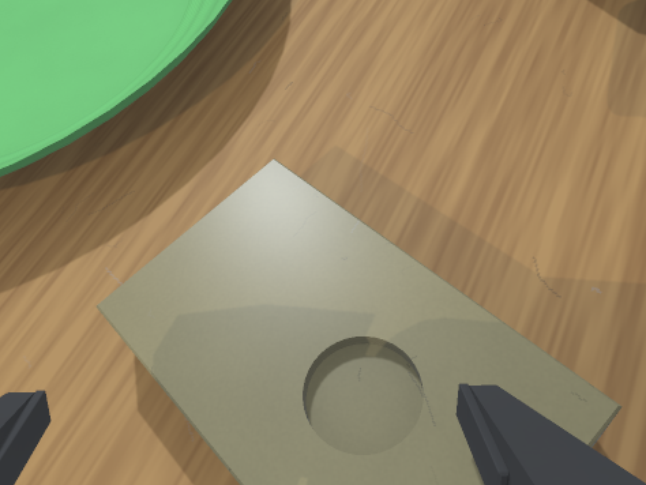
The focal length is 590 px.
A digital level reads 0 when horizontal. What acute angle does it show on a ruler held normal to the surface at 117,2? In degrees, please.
90
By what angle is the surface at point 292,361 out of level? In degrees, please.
0
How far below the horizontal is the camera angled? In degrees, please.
55
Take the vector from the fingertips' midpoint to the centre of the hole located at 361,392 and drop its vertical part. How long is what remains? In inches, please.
0.7
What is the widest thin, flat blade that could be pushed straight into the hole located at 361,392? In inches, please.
0.8
